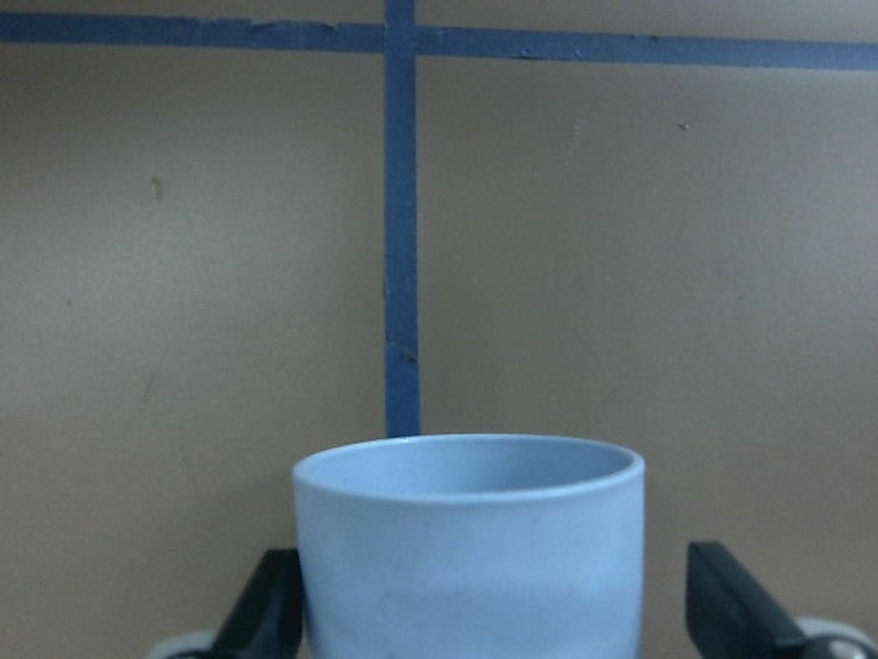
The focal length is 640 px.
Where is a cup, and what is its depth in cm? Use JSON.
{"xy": [449, 545], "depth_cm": 12.4}
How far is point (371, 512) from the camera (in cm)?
12.8
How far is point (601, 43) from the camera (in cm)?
20.6
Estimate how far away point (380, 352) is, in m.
0.189
